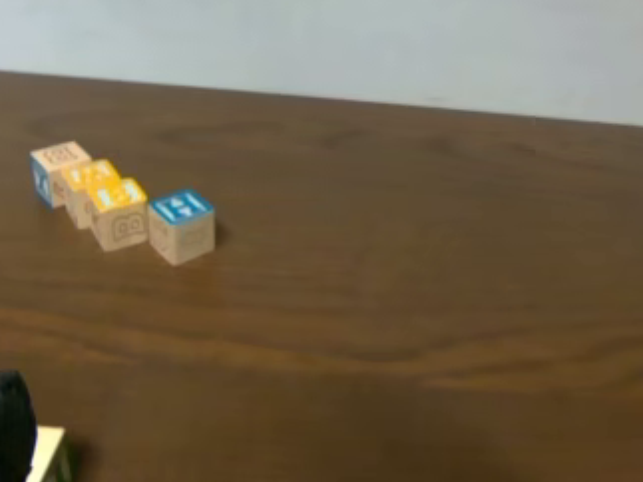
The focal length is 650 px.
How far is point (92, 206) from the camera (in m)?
0.387
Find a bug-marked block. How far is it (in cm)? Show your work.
Position in the image: (182, 216)
Endpoints: (172, 196), (194, 258)
Apparent span = sqrt((194 - 172)^2 + (258 - 196)^2) = 66 px
True span: about 3.9 cm
Depth = focal length * true span / apparent span = 650 * 3.9 / 66 = 38.4 cm
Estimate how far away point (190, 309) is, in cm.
35.3
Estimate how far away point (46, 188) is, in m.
0.418
